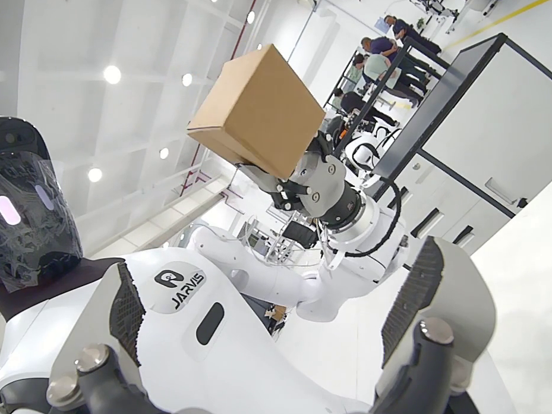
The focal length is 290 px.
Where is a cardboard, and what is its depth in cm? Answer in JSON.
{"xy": [258, 115], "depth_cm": 23.7}
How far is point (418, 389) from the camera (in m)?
0.066
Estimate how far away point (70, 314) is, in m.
0.317
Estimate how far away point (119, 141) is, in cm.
472.0
